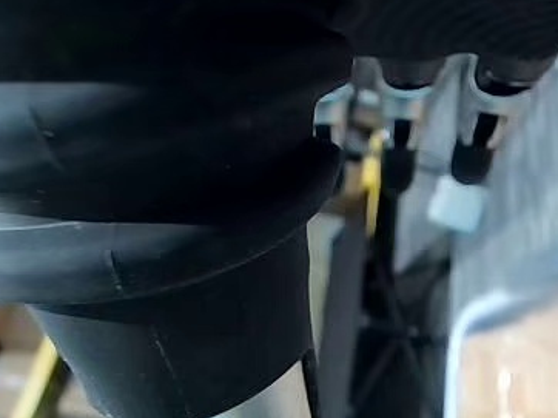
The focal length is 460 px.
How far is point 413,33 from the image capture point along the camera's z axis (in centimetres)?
9.1

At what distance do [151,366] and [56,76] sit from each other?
39 mm

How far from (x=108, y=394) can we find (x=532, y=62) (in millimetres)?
104

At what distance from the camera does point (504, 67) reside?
0.103 m

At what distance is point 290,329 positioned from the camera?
0.239 ft

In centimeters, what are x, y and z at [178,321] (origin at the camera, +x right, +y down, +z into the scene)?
(-1.3, 1.5, 6.5)

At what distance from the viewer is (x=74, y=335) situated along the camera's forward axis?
67 millimetres

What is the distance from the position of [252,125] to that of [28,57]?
0.075ft

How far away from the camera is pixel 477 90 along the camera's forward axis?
0.127 metres

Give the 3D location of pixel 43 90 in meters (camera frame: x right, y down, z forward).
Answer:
(-0.023, -0.012, 0.052)

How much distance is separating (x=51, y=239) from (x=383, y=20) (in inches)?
2.59

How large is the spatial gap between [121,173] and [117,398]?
1.39 inches

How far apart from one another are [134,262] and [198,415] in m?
0.028

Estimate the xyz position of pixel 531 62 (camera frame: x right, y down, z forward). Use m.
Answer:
(0.055, -0.032, 0.100)

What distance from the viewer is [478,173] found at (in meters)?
0.151

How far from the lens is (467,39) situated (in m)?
0.091

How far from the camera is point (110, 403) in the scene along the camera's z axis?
71 mm

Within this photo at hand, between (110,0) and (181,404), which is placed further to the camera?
(181,404)

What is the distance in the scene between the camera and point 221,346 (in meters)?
0.067
